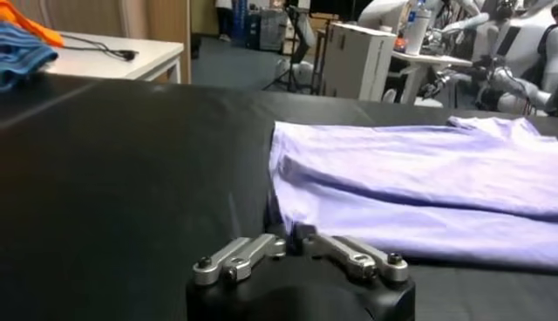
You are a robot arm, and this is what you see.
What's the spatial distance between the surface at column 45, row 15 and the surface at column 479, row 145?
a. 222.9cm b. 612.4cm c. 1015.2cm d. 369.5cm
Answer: a
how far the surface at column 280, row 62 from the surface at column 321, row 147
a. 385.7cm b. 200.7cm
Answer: a
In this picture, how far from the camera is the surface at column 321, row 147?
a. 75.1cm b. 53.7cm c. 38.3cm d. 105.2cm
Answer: c
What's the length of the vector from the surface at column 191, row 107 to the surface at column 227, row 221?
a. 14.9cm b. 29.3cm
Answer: b
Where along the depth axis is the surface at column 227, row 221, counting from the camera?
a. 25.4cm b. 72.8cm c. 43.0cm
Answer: a
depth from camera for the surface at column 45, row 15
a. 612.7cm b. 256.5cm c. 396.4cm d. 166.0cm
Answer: d
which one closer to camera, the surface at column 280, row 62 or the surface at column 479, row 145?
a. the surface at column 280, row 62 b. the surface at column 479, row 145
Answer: b
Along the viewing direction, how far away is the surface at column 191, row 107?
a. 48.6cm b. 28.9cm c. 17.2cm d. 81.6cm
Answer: a
